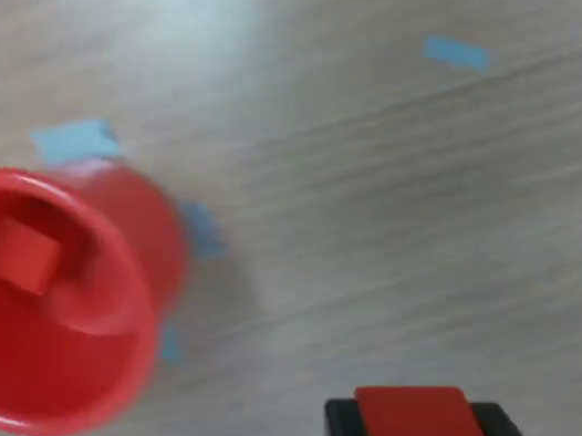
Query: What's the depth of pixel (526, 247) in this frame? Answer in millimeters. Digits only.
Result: 276
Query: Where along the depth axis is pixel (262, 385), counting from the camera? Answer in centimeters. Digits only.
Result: 30.6
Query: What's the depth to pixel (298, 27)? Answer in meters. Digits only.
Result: 0.263
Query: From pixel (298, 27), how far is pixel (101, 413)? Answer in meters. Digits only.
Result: 0.160
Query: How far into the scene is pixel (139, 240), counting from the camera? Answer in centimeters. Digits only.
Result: 22.6
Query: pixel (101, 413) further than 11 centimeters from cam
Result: Yes
